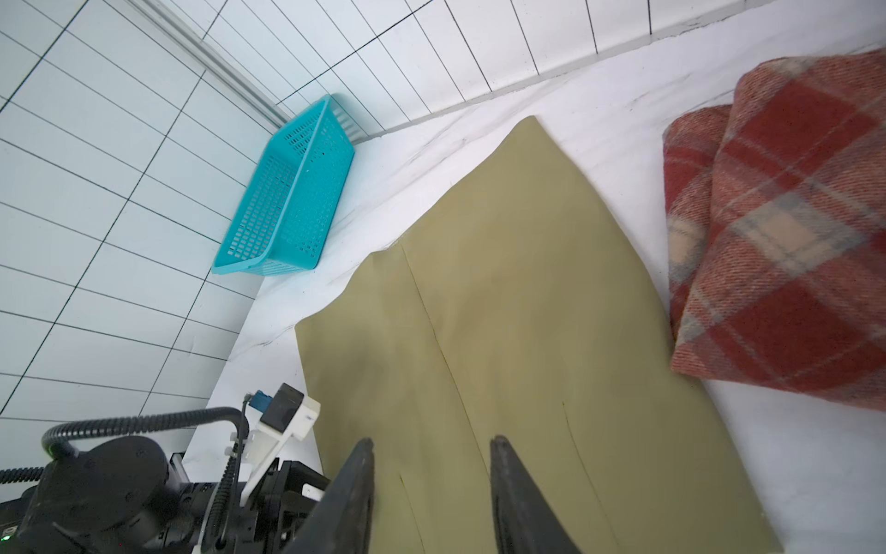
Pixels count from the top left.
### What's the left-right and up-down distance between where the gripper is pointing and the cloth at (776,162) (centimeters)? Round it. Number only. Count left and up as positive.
[-23, +6]

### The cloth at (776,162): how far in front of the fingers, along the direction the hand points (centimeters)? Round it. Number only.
15

